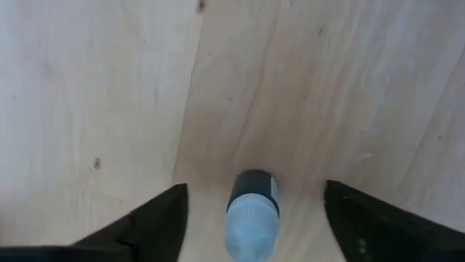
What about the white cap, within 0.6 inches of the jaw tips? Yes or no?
no
